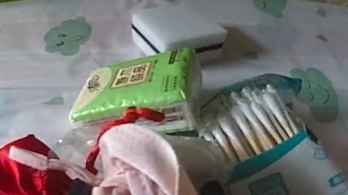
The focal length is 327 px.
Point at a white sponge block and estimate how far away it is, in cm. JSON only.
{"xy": [180, 32], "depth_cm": 23.6}
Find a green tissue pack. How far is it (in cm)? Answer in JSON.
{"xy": [138, 86], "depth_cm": 17.1}
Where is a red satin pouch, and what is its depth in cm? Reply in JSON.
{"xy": [21, 175], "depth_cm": 12.7}
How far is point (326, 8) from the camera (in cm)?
32.6
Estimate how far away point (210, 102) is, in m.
0.178
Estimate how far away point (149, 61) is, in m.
0.186
